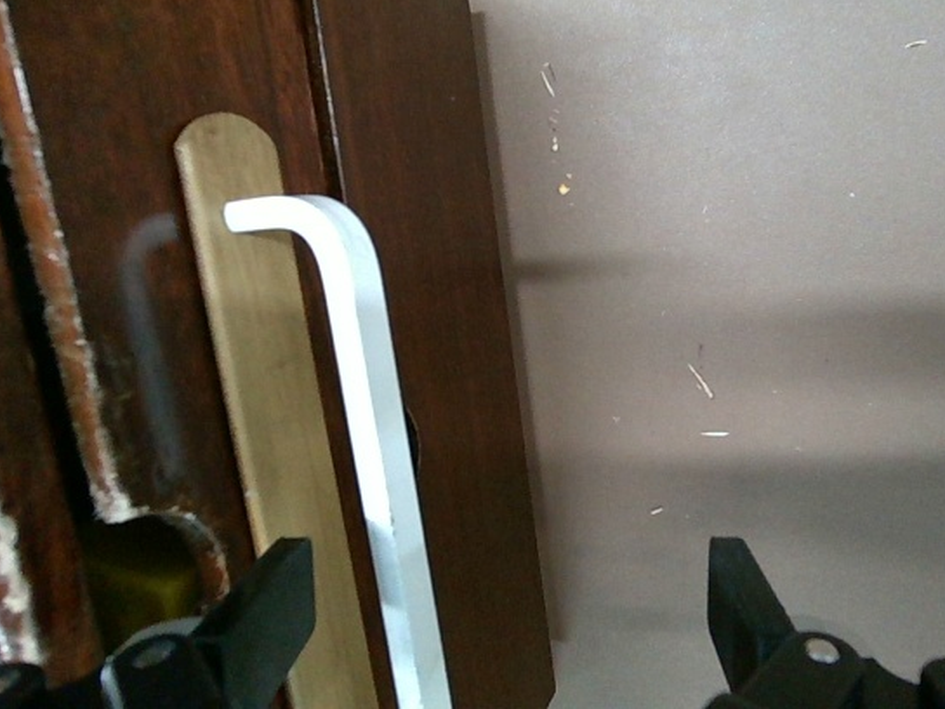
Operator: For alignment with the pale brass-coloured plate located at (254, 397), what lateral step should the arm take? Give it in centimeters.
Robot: Left 6.0 cm
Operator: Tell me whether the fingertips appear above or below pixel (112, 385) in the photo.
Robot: Below
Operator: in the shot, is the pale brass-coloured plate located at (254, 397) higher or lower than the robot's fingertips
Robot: Higher
